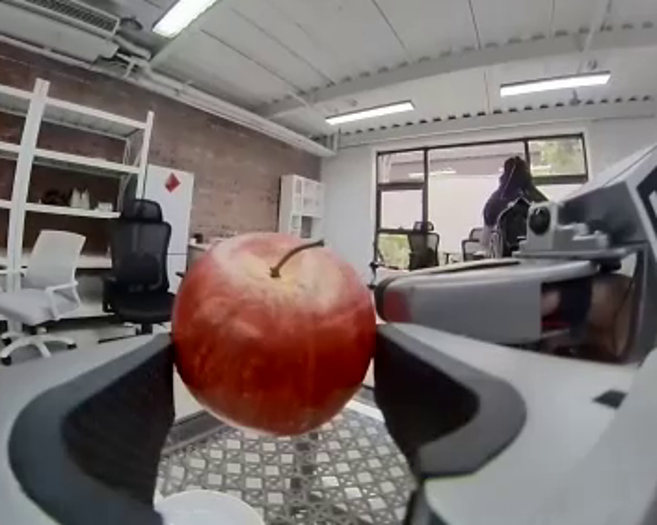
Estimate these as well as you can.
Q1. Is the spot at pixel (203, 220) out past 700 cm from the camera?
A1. no

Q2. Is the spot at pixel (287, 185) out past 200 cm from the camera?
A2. yes

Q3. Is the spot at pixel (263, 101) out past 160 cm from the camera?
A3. yes

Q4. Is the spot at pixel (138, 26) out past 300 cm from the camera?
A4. no

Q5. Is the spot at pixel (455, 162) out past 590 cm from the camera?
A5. no

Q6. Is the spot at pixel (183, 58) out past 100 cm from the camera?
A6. yes

